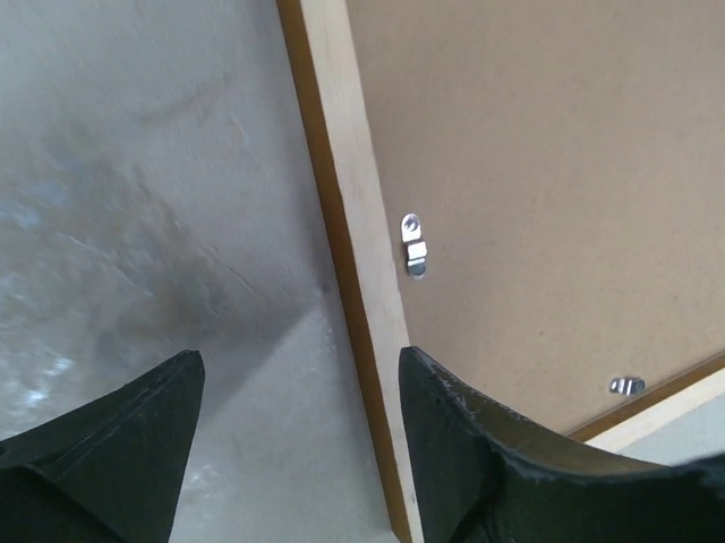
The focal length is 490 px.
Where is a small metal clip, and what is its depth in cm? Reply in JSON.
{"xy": [410, 229], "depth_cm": 18.5}
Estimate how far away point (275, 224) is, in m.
0.170
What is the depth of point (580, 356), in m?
0.226
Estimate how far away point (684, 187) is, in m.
0.236
